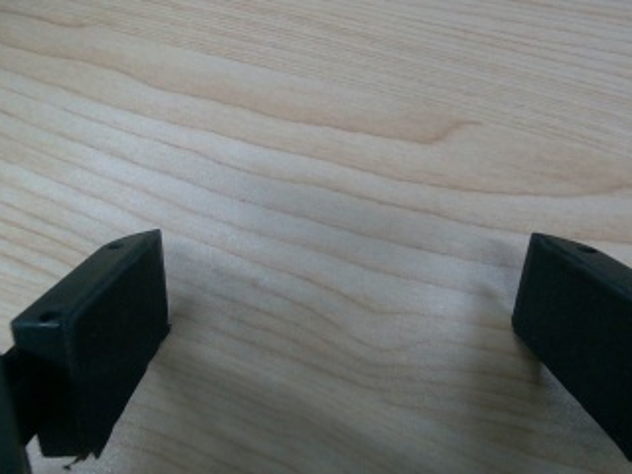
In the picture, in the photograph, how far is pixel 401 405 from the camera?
0.096m

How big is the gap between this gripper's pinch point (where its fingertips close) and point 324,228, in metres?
0.009

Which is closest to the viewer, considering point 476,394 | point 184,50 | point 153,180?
point 476,394

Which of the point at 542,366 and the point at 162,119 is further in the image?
the point at 162,119

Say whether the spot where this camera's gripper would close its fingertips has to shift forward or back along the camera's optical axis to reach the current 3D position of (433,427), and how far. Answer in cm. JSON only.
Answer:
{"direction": "back", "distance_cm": 1.8}

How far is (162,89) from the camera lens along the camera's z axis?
13.4cm

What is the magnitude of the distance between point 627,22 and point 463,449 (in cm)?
15.4

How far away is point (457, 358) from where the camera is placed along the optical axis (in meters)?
0.101

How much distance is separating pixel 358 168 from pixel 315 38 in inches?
2.18

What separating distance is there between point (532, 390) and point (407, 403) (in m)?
0.029

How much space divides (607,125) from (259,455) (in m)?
0.135

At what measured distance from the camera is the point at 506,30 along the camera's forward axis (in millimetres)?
150

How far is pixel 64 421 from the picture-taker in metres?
0.060

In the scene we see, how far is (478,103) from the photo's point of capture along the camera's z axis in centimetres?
13.5

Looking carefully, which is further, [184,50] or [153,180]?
[184,50]

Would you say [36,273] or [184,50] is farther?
[184,50]

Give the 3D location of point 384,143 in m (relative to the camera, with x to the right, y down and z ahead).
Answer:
(0.020, -0.028, 0.127)

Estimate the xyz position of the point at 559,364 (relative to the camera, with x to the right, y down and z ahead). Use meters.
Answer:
(0.044, 0.023, 0.080)

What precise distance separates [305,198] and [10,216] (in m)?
0.080

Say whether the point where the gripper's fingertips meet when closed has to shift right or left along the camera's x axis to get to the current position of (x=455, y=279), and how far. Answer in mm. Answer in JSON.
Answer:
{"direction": "right", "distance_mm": 31}

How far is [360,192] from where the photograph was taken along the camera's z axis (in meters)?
0.119

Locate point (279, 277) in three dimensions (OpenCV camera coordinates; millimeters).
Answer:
(-9, 10, 108)

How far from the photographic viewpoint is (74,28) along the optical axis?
0.479ft

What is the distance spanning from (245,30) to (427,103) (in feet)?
0.221

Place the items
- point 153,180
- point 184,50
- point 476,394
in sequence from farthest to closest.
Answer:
point 184,50
point 153,180
point 476,394

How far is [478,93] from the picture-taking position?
13.7 cm

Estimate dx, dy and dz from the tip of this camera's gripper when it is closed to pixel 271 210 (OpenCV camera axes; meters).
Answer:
(-0.016, -0.014, 0.003)
